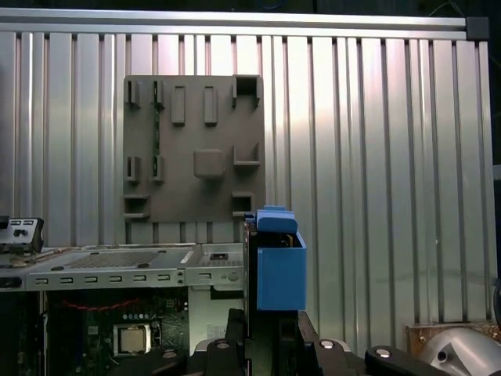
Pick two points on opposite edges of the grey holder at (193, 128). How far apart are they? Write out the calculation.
True size ≈ 21.4 cm
Opposite edges: (193, 76), (194, 221)
Size in pixels = √((194 - 193)² + (221 - 76)²) = 145 px
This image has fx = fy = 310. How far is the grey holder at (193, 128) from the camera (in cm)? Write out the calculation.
Depth = focal length × true size / size in pixels = 310 × 21.4 / 145 = 45.8 cm
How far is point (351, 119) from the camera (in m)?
0.482
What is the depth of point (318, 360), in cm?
9.9
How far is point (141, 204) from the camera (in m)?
0.432
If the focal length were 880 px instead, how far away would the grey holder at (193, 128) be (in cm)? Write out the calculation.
Depth = focal length × true size / size in pixels = 880 × 21.4 / 145 = 129.9 cm
